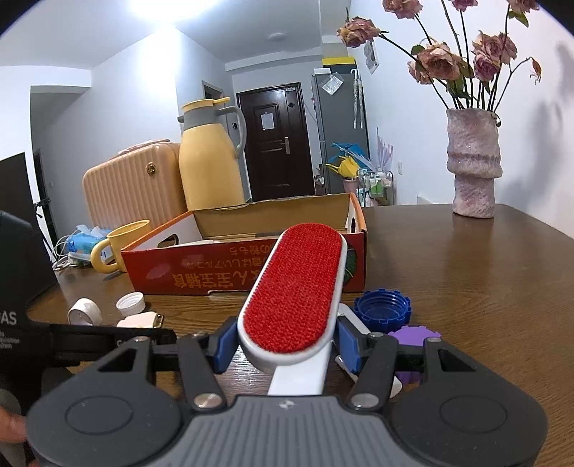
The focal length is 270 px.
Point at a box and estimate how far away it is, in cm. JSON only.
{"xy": [204, 252], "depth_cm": 29.4}
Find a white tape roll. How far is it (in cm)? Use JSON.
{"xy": [84, 313], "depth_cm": 24.4}
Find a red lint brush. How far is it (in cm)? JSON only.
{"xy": [287, 317], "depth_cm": 12.6}
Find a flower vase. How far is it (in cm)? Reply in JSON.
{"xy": [473, 149], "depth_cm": 41.1}
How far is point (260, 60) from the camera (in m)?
3.583
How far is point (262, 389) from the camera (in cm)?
18.2
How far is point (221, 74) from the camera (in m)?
3.536
